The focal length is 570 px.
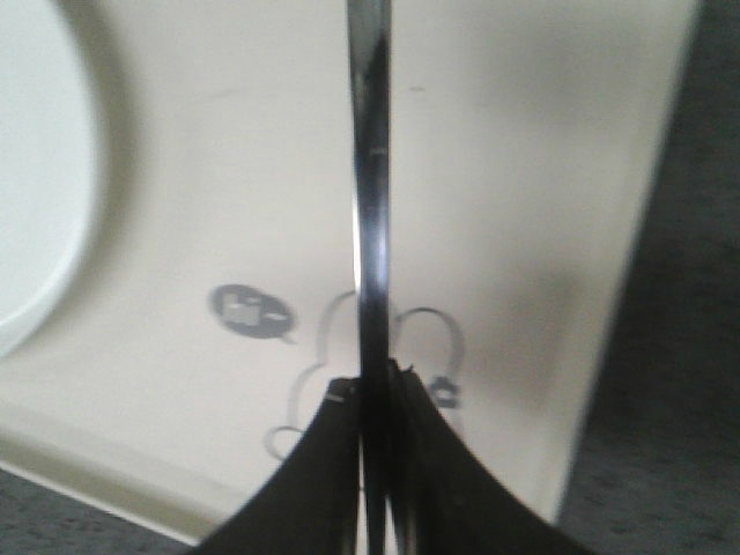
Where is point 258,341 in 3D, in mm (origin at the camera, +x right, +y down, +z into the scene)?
(-39, 28, 205)

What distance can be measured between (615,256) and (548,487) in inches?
3.14

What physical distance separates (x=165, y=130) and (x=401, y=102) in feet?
0.276

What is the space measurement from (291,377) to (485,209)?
0.090 m

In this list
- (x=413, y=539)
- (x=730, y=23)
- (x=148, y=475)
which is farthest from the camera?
(x=148, y=475)

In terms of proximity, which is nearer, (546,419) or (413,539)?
(413,539)

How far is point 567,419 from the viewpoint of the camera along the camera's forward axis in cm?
18.9

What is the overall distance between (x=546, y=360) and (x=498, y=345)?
0.63 inches

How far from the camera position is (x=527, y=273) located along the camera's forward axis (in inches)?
7.40

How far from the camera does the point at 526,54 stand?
0.599 feet

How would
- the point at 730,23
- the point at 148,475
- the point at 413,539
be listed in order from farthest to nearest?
the point at 148,475
the point at 730,23
the point at 413,539

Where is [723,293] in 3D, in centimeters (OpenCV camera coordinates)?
(11.2, 0.9, 18.0)

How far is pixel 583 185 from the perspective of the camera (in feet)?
0.600

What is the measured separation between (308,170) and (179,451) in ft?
0.379

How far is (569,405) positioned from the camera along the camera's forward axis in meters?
0.189

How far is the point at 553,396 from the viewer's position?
7.44 inches

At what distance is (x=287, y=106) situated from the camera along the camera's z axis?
0.643ft

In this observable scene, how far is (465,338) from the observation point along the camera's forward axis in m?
0.193

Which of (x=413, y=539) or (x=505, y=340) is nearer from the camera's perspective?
(x=413, y=539)

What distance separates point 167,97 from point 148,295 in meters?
0.071

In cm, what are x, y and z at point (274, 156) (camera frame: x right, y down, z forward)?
(-3.2, -3.7, 19.8)

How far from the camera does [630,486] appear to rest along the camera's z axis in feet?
0.622

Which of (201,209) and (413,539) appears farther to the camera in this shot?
(201,209)
